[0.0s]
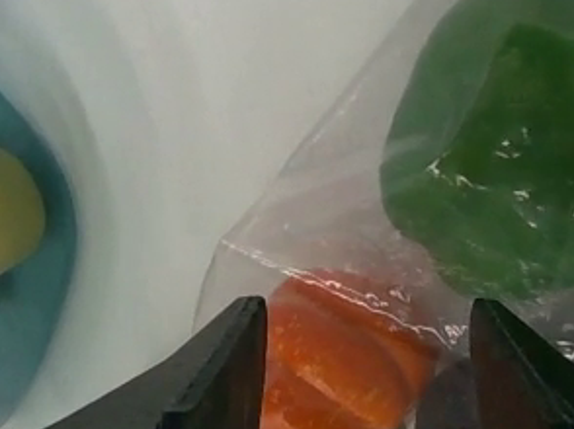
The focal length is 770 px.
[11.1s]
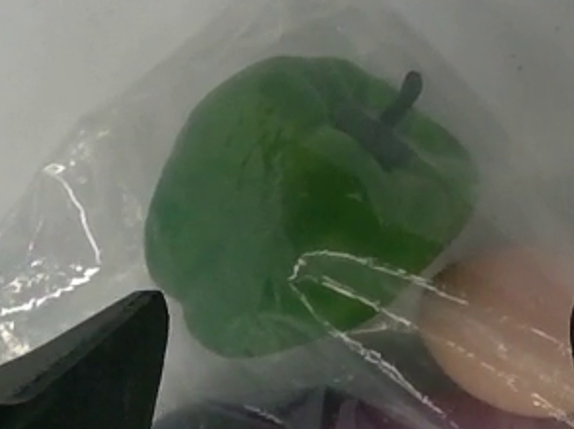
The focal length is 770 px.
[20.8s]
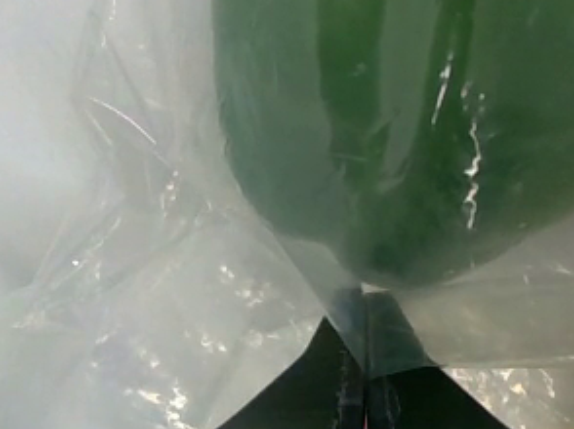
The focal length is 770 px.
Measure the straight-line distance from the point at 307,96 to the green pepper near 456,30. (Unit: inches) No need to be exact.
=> Close to 1 in.
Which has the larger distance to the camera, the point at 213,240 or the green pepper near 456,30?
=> That's the point at 213,240.
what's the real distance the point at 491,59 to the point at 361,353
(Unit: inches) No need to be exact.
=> Approximately 2 in.
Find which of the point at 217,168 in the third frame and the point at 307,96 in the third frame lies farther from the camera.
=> Farther: the point at 217,168 in the third frame
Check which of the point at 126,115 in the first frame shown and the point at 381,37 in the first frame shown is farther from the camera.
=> That would be the point at 126,115 in the first frame shown.
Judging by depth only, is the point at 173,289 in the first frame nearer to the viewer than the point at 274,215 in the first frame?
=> No
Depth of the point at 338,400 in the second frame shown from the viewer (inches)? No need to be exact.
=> 9 in from the camera.
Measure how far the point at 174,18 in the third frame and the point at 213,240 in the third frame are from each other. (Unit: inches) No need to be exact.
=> It's about 2 in.
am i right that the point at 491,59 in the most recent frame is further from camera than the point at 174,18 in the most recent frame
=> No
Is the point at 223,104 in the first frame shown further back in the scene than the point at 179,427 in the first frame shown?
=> Yes
